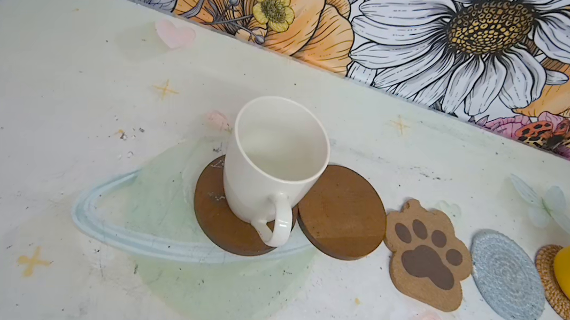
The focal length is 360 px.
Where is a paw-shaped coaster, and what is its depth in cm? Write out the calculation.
Location: (431, 263)
Edge pixels: (385, 236), (469, 273)
Apparent size = sqrt((469 - 385)**2 + (273 - 236)**2) = 92 px
True size ~ 11.3 cm
Distance = focal length * true size / apparent size = 360 * 11.3 / 92 = 44.2 cm
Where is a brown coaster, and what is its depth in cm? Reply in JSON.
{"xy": [342, 208], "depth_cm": 40.7}
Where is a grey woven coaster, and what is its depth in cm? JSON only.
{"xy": [509, 286], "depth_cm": 44.0}
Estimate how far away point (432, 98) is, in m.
0.585
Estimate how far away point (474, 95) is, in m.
0.573
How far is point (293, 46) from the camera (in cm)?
53.9
